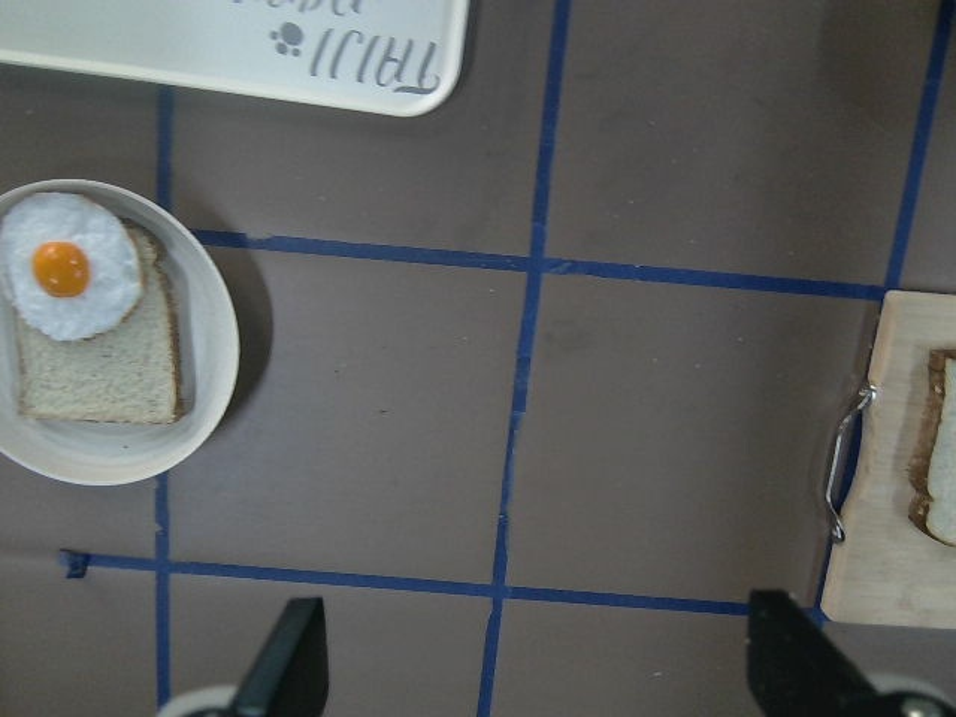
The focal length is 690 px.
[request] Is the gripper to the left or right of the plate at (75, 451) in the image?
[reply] right
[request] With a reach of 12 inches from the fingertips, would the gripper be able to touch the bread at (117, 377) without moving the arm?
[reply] No.
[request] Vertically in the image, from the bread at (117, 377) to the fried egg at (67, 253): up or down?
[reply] up
